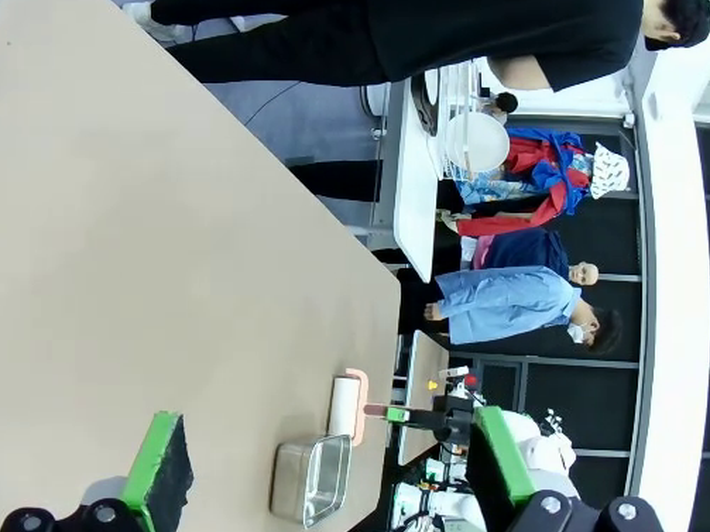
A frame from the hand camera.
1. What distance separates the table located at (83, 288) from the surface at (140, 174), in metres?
0.110 m
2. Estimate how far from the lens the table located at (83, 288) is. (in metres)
0.340 m
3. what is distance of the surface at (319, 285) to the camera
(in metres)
0.787 m
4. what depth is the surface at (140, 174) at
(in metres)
0.394 m
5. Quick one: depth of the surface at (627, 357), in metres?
4.021 m
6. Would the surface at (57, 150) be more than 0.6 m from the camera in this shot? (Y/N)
N
